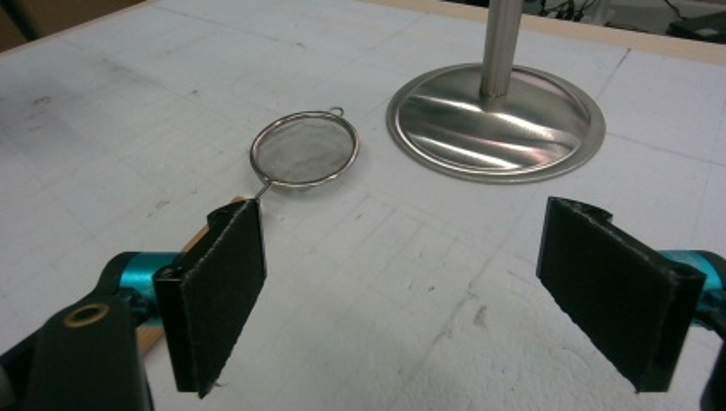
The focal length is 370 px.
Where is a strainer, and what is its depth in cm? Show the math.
Position in the image: (303, 149)
Edges: (250, 158), (356, 141)
Size in pixels = sqrt((356 - 250)^2 + (158 - 141)^2) = 107 px
True size: about 7.3 cm
Distance from the camera = focal length * true size / size in pixels = 370 * 7.3 / 107 = 25.2 cm
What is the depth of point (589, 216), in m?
0.082
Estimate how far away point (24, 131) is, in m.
0.320
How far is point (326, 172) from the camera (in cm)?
24.3
